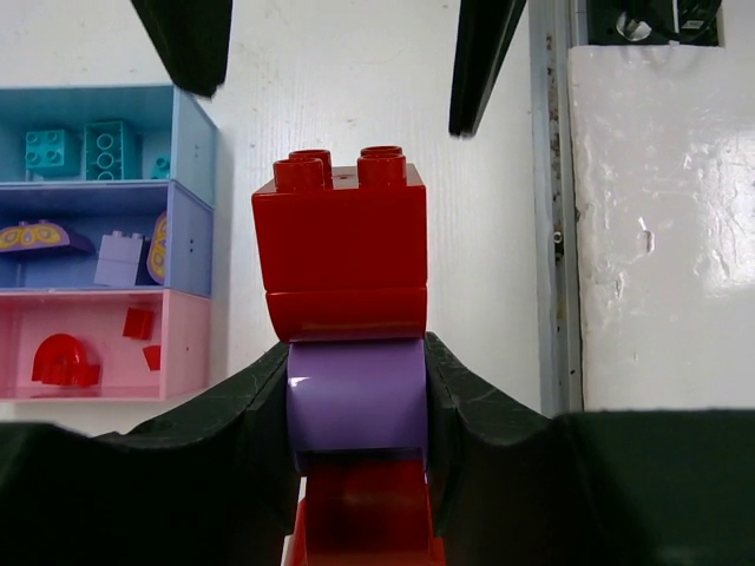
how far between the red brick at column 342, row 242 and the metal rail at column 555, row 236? 13 inches or so.
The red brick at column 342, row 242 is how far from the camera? About 3 inches.
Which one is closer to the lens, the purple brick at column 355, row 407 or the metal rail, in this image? Closer: the purple brick
